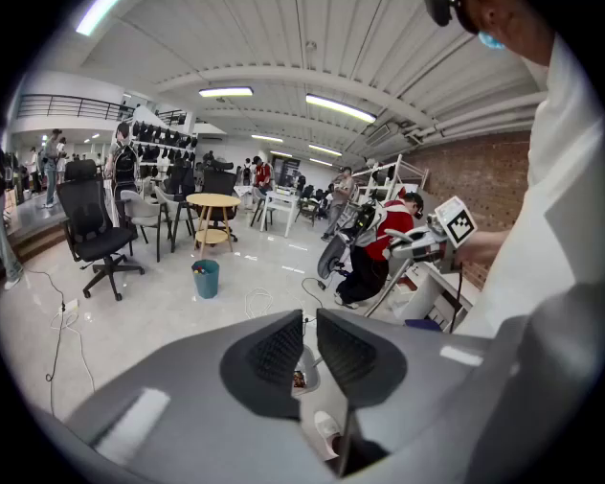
How long would a straight line from the surface at (225, 300) to the surface at (298, 149) be?
Answer: I'd say 5.25 m.
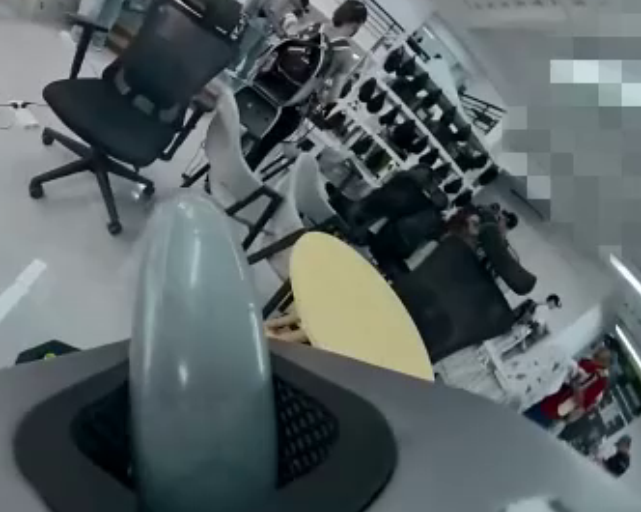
How long would a straight line from the surface at (387, 138) to the surface at (99, 190) be?
Answer: I'd say 2.72 m.
